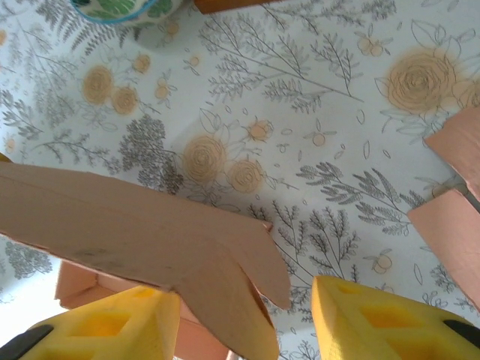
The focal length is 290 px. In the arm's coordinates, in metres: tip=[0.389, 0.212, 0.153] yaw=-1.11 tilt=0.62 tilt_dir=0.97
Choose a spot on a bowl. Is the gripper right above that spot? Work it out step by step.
Bowl: at (136, 13)
Going straight down, the gripper lands at: (303, 241)
Error right in the picture ≈ -0.108 m
Error up in the picture ≈ 0.173 m
Picture right, in the arm's axes = (cos(yaw), sin(yaw)) = (cos(-1.11), sin(-1.11)) = (0.445, -0.896)
Picture up, in the arm's axes = (-sin(yaw), cos(yaw)) = (0.896, 0.445)
Move = error right * picture right + error up * picture up = -0.108 * (0.445, -0.896) + 0.173 * (0.896, 0.445) = (0.107, 0.174) m
Goal = tip + move = (0.389, 0.212) + (0.107, 0.174) = (0.496, 0.386) m
Distance to move = sqrt(0.107^2 + 0.174^2) = 0.204 m
Lined up (within 0.02 m)? 0.204 >= 0.02, so no
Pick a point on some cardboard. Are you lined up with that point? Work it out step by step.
Cardboard: at (447, 221)
Going straight down, the gripper lands at: (303, 241)
Error right in the picture ≈ 0.093 m
Error up in the picture ≈ 0.015 m
Picture right, in the arm's axes = (cos(yaw), sin(yaw)) = (cos(-1.11), sin(-1.11)) = (0.445, -0.896)
Picture up, in the arm's axes = (-sin(yaw), cos(yaw)) = (0.896, 0.445)
Move = error right * picture right + error up * picture up = 0.093 * (0.445, -0.896) + 0.015 * (0.896, 0.445) = (0.055, -0.077) m
Goal = tip + move = (0.389, 0.212) + (0.055, -0.077) = (0.444, 0.135) m
Distance to move = sqrt(0.055^2 + (-0.077)^2) = 0.095 m
Lined up (within 0.02 m)? 0.095 >= 0.02, so no
